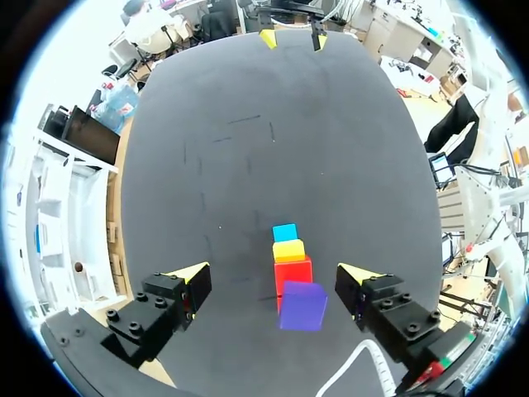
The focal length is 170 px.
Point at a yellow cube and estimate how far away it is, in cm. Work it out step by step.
Location: (287, 251)
Opposite edges: (274, 253), (303, 249)
Apparent size = √((303 − 274)² + (253 − 249)²) = 29 px
Actual size ≈ 2.9 cm
Distance from the camera = focal length × actual size ÷ apparent size = 170 × 2.9 ÷ 29 = 17.0 cm
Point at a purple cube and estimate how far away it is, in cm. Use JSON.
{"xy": [303, 303], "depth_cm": 10.2}
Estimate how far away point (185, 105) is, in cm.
30.3
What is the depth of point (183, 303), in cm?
6.9
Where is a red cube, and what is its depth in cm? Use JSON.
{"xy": [298, 270], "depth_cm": 13.4}
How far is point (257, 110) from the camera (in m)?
0.290
